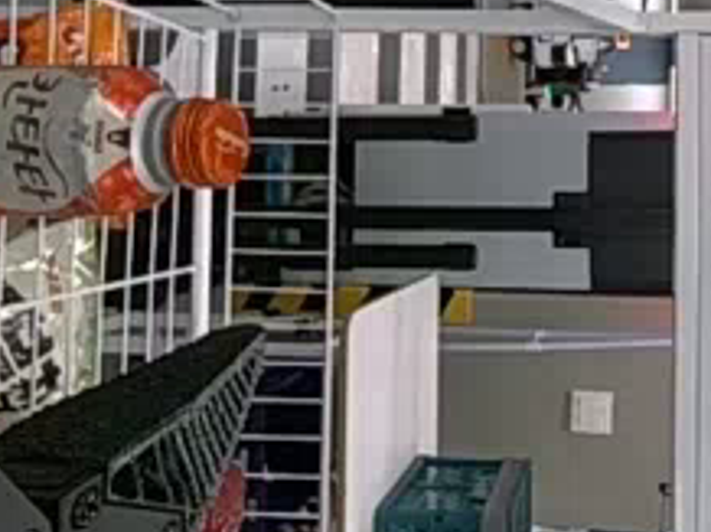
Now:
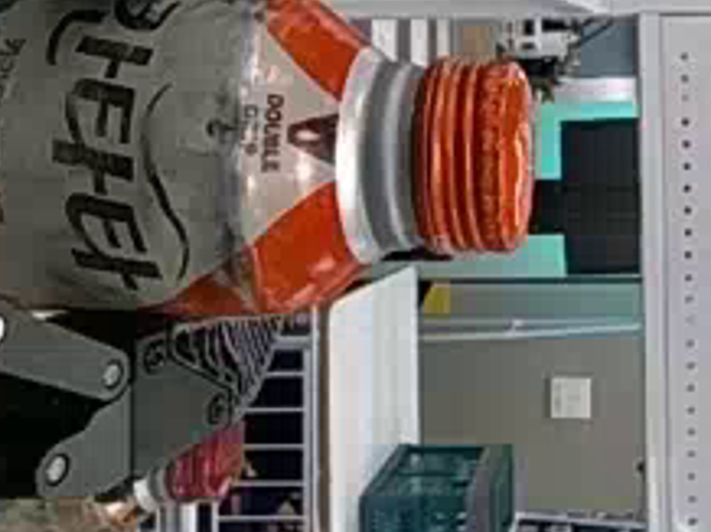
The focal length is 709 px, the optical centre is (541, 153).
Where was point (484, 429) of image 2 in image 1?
[502, 439]
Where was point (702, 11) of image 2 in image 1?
out of view
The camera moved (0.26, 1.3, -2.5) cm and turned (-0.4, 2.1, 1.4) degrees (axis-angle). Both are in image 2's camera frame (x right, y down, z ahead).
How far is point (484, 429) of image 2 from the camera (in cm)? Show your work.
In image 1: (502, 439)
Lens distortion: small
Corrected for the turn = (502, 439) rotated by (0.4, -2.1, -1.4) degrees = (483, 435)
Disparity in y = 435 - 429 = 6 px, too small to triangulate
Estimated depth ~ 216.3 cm
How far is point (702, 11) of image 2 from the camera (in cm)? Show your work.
In image 1: out of view, so can't triangulate
Estimated depth ~ 51.4 cm
